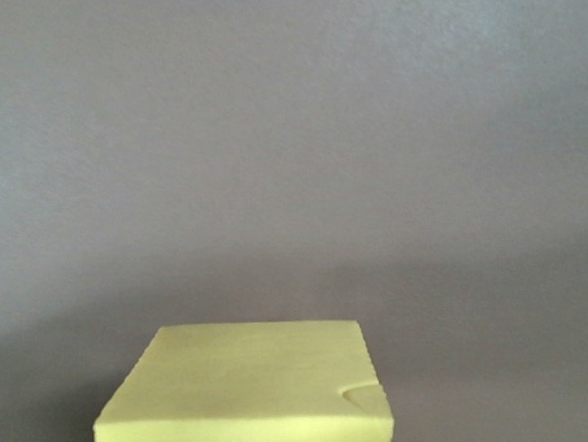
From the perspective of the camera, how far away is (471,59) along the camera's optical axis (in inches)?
9.15

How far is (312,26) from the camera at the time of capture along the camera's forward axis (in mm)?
232

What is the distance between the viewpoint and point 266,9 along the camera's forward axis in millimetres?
231

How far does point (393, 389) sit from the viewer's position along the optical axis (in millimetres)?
256

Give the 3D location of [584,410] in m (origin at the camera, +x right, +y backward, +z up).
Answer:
(0.151, -0.257, -0.098)

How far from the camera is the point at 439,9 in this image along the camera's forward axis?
230mm

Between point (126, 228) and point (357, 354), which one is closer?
point (357, 354)

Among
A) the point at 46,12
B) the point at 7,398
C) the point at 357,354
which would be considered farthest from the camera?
the point at 7,398

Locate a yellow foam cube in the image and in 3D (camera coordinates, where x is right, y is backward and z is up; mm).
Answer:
(247,421), at (-10, -105, -42)

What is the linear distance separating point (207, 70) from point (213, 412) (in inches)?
6.73

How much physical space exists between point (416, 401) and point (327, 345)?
5.24 inches

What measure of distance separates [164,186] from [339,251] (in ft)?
0.297

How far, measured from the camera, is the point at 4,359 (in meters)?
0.252

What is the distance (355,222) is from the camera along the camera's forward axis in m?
0.245

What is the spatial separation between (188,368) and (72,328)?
0.473 ft

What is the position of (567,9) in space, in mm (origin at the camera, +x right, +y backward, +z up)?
(124, -228, 95)

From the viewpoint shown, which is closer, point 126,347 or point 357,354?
point 357,354

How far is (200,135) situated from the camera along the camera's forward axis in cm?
23.9
